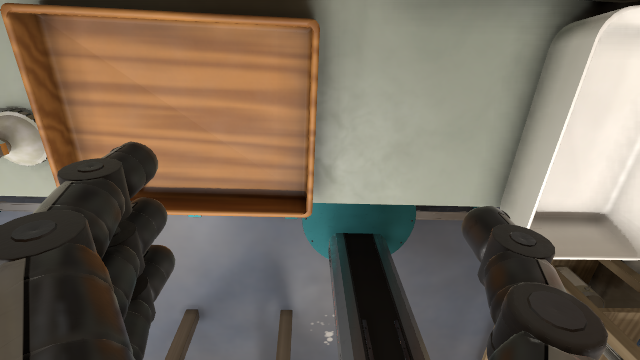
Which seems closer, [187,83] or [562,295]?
[562,295]

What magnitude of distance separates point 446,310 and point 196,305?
1.346m

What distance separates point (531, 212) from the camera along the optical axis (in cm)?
40.8

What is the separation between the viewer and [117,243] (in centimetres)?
10.1

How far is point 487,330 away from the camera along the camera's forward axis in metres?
1.873

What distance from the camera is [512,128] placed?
0.448 m

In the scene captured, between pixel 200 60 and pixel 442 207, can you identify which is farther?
pixel 442 207

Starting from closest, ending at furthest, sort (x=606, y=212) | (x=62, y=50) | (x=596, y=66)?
(x=62, y=50), (x=596, y=66), (x=606, y=212)

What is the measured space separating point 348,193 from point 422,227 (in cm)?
119.0

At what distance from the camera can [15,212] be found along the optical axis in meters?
1.449

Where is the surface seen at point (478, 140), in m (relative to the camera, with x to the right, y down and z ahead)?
(0.220, -0.055, 0.453)

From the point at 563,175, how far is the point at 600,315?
1004 millimetres

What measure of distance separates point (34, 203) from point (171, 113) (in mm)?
1429

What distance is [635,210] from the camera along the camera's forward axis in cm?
46.6

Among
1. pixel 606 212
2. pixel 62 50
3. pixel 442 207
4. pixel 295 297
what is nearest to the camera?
pixel 62 50

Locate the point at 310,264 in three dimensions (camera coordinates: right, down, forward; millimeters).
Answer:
(-47, 421, 1630)

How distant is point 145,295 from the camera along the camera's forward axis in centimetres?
11.6

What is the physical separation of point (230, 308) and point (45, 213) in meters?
1.838

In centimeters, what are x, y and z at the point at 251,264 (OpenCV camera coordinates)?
(-33.9, 41.8, 161.6)

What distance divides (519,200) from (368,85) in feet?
0.834

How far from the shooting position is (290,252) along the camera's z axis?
1.595 meters

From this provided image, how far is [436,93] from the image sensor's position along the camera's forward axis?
16.69 inches
